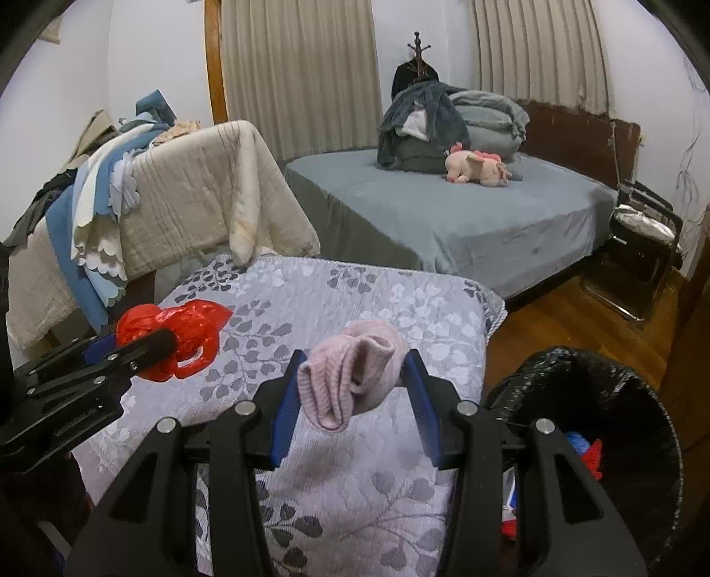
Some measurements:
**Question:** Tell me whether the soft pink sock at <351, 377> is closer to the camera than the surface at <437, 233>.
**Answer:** yes

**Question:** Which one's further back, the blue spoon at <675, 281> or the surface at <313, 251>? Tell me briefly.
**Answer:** I can't find the blue spoon in this picture.

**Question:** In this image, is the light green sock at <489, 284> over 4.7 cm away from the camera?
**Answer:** No light green sock in view, so I can't say.

